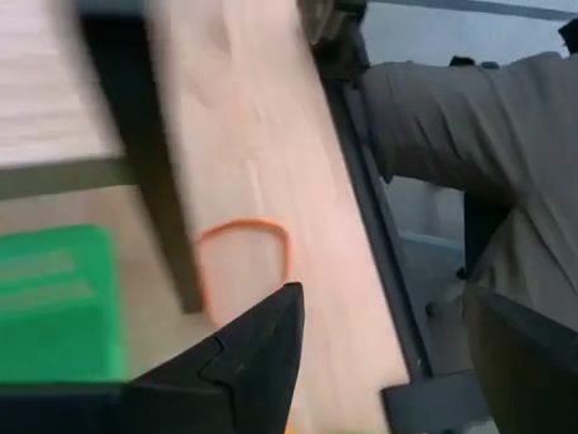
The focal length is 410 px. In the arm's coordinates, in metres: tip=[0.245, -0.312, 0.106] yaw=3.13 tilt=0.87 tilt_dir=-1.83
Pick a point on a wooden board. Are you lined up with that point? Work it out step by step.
Wooden board: pixel (260, 164)
Where the gripper would land if it went straight down: (304, 374)
Gap right in the picture ≈ -0.034 m
Gap up in the picture ≈ 0.122 m
Picture right, in the arm's axes = (cos(yaw), sin(yaw)) = (cos(3.13), sin(3.13)) = (-1.000, 0.012)
Picture up, in the arm's axes = (-sin(yaw), cos(yaw)) = (-0.012, -1.000)
Move = gap right × picture right + gap up × picture up = -0.034 × (-1.000, 0.012) + 0.122 × (-0.012, -1.000) = (0.033, -0.122) m
New position = tip + move = (0.245, -0.312) + (0.033, -0.122) = (0.278, -0.434) m
Length of the move = √(0.033² + (-0.122)²) = 0.126 m
Lined up (within 0.02 m)? 0.126 ≥ 0.02, so no
